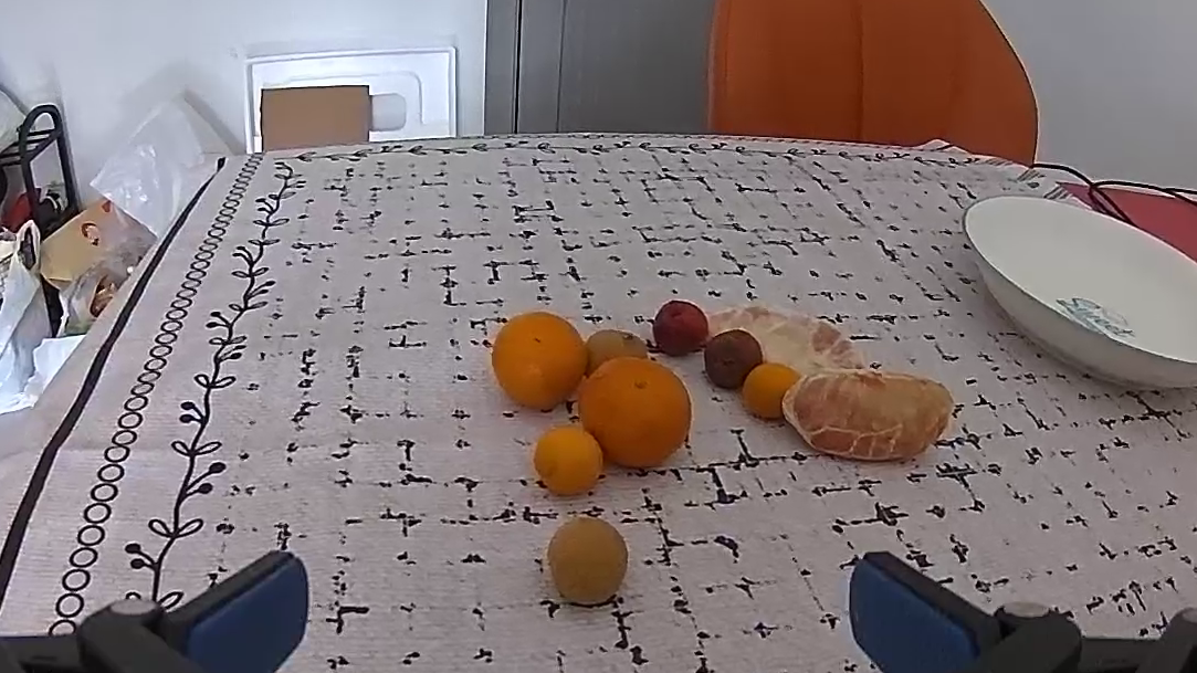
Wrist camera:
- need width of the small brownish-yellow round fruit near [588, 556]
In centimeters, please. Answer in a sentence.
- Edge to edge, the small brownish-yellow round fruit near [588, 556] spans 2.5 centimeters.
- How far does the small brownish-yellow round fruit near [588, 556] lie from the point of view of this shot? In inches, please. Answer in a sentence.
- The small brownish-yellow round fruit near [588, 556] lies at roughly 10.0 inches from the camera.
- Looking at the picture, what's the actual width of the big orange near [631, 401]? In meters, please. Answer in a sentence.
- The physical width of the big orange near [631, 401] comes out to 0.037 meters.
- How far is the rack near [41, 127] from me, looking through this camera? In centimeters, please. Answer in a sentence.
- The camera is separated from the rack near [41, 127] by 152.3 centimeters.
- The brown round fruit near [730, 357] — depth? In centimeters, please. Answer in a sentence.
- From the viewpoint of this photo, the brown round fruit near [730, 357] is 35.6 centimeters away.
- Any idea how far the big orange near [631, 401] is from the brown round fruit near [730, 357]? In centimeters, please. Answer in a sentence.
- The distance separating the big orange near [631, 401] and the brown round fruit near [730, 357] is roughly 7.3 centimeters.
